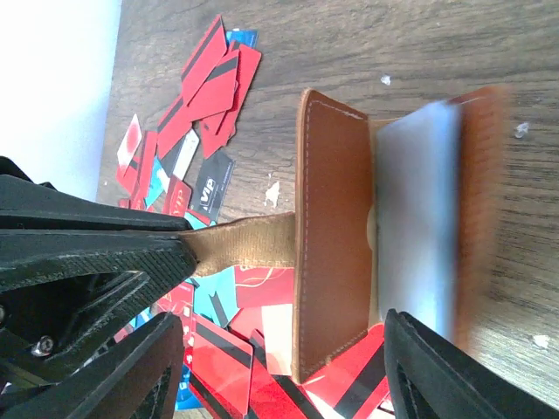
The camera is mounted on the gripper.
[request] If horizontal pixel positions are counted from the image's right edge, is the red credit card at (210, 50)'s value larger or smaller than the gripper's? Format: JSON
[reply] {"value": "larger"}
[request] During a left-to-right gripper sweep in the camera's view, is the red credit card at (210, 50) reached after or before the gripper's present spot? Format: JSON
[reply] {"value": "before"}
